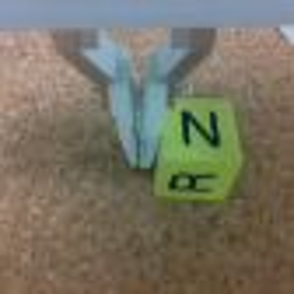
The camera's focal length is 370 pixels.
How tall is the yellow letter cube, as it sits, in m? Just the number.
0.033

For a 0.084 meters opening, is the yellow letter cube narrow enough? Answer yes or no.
yes

